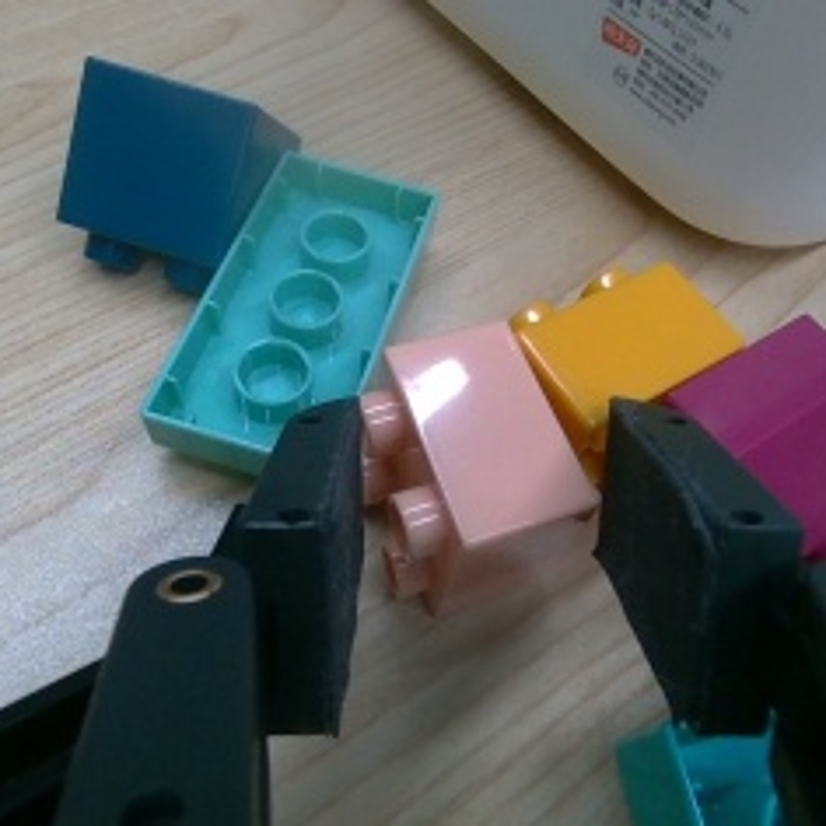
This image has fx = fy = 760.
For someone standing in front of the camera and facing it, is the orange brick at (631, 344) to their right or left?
left
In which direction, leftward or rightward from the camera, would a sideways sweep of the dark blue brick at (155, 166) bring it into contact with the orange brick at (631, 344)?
rightward
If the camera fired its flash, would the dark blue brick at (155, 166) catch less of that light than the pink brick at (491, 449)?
yes
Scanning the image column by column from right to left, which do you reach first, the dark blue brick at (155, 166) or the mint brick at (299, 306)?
the mint brick
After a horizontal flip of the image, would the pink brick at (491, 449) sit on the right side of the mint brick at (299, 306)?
no
